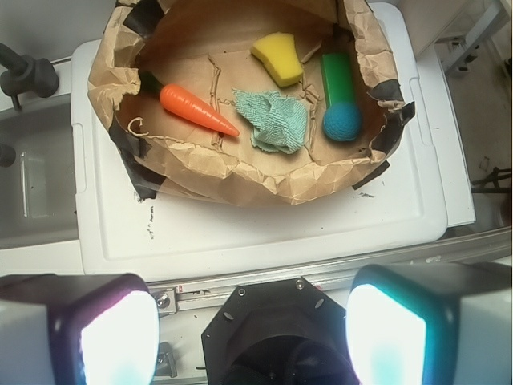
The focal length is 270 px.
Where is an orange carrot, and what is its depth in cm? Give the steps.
Position in the image: (196, 108)
Opposite edges: (183, 117), (194, 95)
Apparent span = √((194 - 183)² + (117 - 95)²) = 25 px
Physical span ≈ 2.6 cm
Depth = focal length · physical span / apparent span = 270 · 2.6 / 25 = 28.1 cm
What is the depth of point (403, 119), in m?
0.179
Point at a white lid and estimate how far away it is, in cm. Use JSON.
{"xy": [240, 228], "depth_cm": 29.2}
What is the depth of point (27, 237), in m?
0.298
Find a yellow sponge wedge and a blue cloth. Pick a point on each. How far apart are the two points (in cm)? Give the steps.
Yellow sponge wedge: pixel (279, 58), depth ≈ 27.6 cm
Blue cloth: pixel (276, 120), depth ≈ 26.1 cm
Offset in the image plane ≈ 7.2 cm
Depth offset = 27.6 - 26.1 = 1.5 cm
Straight-line distance = √(offset in the image plane² + depth offset²) = √(7.2² + 1.5²) = 7.4 cm
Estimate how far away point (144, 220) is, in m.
0.295
